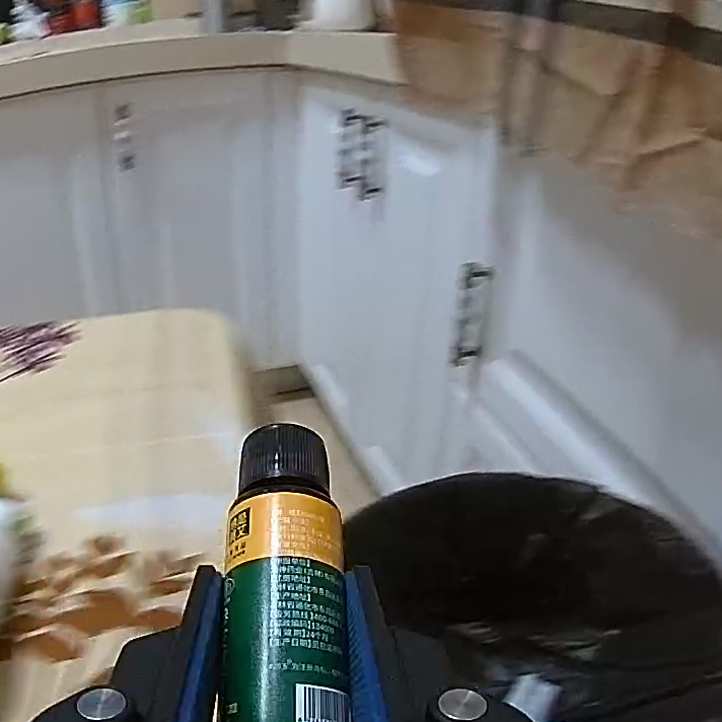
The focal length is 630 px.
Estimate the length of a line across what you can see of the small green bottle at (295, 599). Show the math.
Real size ≈ 2.1 cm
Opposite edges: (226, 599), (344, 599)
Apparent size = 344 - 226 = 118 px
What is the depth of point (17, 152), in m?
0.92
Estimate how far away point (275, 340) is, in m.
1.30
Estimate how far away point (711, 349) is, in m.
0.35
